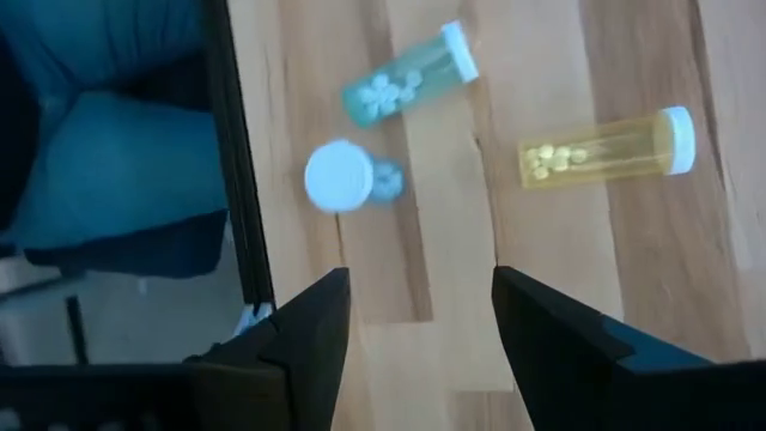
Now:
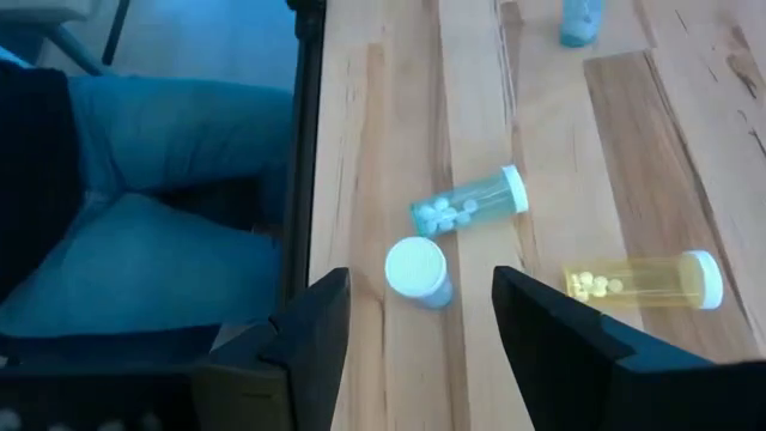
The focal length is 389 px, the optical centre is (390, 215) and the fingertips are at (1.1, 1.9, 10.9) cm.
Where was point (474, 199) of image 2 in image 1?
[418, 69]
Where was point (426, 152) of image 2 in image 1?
[359, 12]
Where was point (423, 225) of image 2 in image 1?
[362, 111]
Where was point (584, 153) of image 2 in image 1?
out of view
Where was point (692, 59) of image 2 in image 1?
out of view
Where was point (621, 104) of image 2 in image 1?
out of view
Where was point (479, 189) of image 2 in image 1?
[419, 58]
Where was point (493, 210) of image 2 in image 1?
[440, 81]
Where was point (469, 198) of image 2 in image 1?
[412, 68]
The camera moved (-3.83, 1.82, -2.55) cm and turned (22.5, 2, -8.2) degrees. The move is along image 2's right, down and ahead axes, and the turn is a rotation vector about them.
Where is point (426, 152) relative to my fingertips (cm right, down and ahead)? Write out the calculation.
Same point in image 1: (359, 12)
Lens distortion: small
Corrected for the turn = (359, 12) rotated by (-22.5, -2, 8.2) degrees = (365, 177)
Disparity in x = 365 - 426 = -61 px
Pixels from centre = 365 - 390 = -25 px
Depth = (focal length * move right - pixels from centre * move ahead) / disparity = (389 * (-3.83) - (-25) * (-2.55)) / (-61) = (-1489.87 - 63.75) / (-61) = -1553.62 / (-61) = 25.5 cm
Right of the camera = (x - centre x) * depth / focal length = (426 - 390) * 25.5 / 389 = 2.4 cm
Down from the camera = (y - centre y) * depth / focal length = (152 - 215) * 25.5 / 389 = -4.1 cm
Offset = (right, down, depth) - fingertips = (2.4, -4.1, 25.5) - (1.1, 1.9, 10.9) = (1.3, -6.0, 14.6) cm
Would the fingertips close on that exact spot? no
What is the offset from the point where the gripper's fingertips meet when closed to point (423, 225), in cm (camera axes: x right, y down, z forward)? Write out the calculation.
Same point in image 1: (362, 111)
Lens distortion: small
Corrected for the turn = (362, 111) rotated by (-22.5, -2, 8.2) degrees = (353, 262)
Disparity in x = 353 - 423 = -70 px
Pixels from centre = 353 - 390 = -37 px
Depth = (focal length * move right - pixels from centre * move ahead) / disparity = (389 * (-3.83) - (-37) * (-2.55)) / (-70) = (-1489.87 - 94.35) / (-70) = -1584.22 / (-70) = 22.6 cm
Right of the camera = (x - centre x) * depth / focal length = (423 - 390) * 22.6 / 389 = 1.9 cm
Down from the camera = (y - centre y) * depth / focal length = (225 - 215) * 22.6 / 389 = 0.6 cm
Offset = (right, down, depth) - fingertips = (1.9, 0.6, 22.6) - (1.1, 1.9, 10.9) = (0.8, -1.3, 11.7) cm
Would the fingertips close on that exact spot? no
